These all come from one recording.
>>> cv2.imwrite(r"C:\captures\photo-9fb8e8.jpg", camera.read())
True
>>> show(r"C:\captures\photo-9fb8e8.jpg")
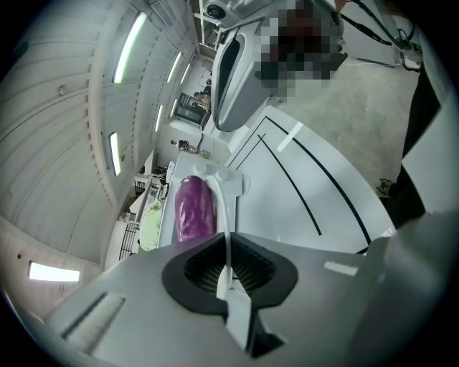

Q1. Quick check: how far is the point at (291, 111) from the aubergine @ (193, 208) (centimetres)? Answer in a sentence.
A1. The distance of the point at (291, 111) from the aubergine @ (193, 208) is about 169.1cm.

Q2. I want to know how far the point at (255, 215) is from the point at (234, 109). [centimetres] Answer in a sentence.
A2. Measured in 3D, the distance from the point at (255, 215) to the point at (234, 109) is 30.9cm.

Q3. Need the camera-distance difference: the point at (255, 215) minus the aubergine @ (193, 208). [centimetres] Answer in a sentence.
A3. The range offset of the point at (255, 215) beyond the aubergine @ (193, 208) is 19.9cm.

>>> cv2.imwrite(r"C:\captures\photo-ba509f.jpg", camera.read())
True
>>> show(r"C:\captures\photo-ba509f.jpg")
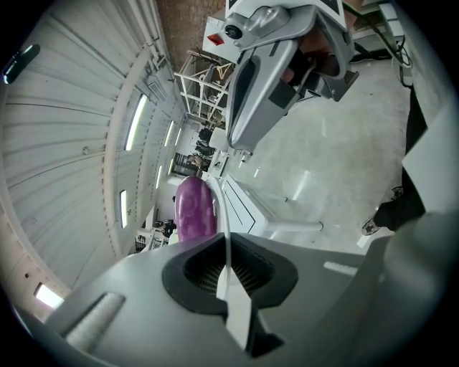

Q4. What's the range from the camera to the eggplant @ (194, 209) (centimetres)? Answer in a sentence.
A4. From where the picture was taken, the eggplant @ (194, 209) is about 12.4cm away.

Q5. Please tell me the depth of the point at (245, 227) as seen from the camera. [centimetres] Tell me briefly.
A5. The point at (245, 227) is at a depth of 48.8cm.

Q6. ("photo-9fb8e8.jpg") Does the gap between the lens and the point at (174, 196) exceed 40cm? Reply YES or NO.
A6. NO

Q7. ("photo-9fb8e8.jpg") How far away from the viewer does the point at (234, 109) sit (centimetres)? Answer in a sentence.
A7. In camera coordinates, the point at (234, 109) has a depth of 7.8cm.

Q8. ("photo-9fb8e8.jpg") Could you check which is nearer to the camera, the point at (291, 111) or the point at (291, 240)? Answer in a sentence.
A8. When the point at (291, 111) and the point at (291, 240) are compared by distance to the camera, the closer is the point at (291, 240).

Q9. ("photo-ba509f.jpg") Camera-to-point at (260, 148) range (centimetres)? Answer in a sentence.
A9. The distance from the camera to the point at (260, 148) is 195.4cm.

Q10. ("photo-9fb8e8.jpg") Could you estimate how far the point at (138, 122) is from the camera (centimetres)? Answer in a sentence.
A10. The point at (138, 122) has a depth from the camera of 265.2cm.

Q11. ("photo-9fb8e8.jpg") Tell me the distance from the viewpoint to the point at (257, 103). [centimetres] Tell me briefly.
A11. The depth of the point at (257, 103) is 7.6cm.

